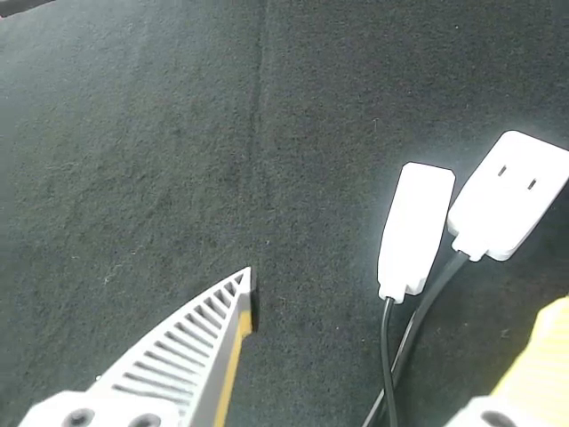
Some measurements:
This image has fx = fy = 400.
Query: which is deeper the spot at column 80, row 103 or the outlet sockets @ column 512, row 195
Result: spot at column 80, row 103
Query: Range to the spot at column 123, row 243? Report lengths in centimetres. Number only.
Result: 23.4
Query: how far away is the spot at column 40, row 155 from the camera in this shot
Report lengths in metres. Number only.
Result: 0.292
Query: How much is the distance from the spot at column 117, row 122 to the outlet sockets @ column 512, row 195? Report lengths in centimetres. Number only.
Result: 24.8
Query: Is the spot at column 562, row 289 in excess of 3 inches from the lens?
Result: yes
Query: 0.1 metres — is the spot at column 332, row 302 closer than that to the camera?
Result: no
